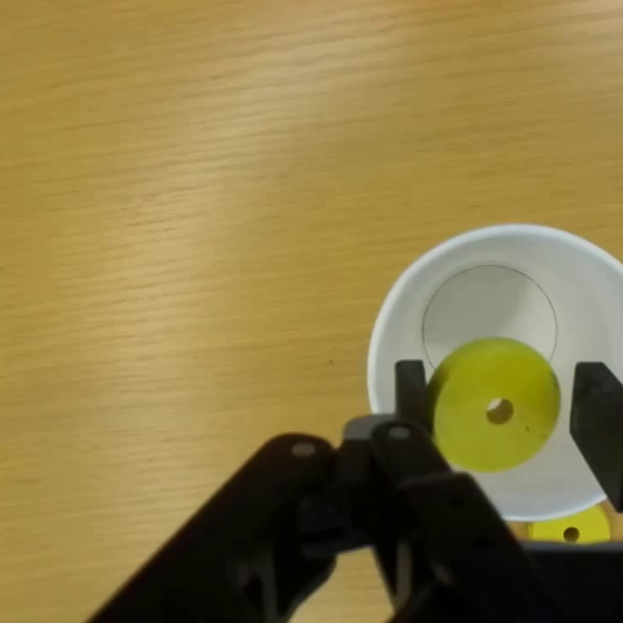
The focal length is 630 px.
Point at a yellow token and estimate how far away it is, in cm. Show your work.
Pixel: (487, 446)
Opposite edges: (492, 472), (497, 338)
Apparent size = √((497 − 492)² + (472 − 338)²) = 134 px
Physical size ≈ 3.9 cm
Depth = focal length × physical size ÷ apparent size = 630 × 3.9 ÷ 134 = 18.3 cm
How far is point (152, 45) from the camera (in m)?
0.296
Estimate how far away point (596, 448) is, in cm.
15.0
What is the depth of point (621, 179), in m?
0.283
